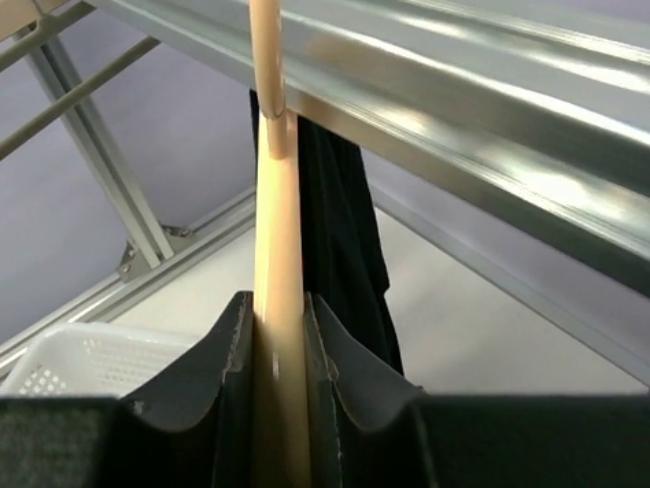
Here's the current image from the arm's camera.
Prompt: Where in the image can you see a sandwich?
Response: no sandwich in this image

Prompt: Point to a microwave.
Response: not in frame

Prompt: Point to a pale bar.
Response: (280, 310)

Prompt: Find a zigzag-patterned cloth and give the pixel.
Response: zigzag-patterned cloth not found

